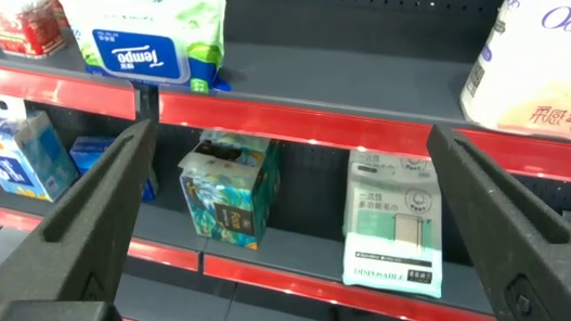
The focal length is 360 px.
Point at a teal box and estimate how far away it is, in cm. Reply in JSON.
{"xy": [230, 190], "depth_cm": 55.9}
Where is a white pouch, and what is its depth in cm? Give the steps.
Pixel: (392, 221)
Edges: (344, 221), (441, 226)
Apparent span = sqrt((441 - 344)**2 + (226 - 221)**2) = 97 px
True span ~ 16.8 cm
Depth = focal length * true span / apparent span = 360 * 16.8 / 97 = 62.4 cm
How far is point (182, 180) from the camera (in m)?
0.576
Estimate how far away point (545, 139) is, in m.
0.355
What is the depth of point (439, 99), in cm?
40.2
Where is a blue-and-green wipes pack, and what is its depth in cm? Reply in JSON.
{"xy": [142, 37], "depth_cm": 35.9}
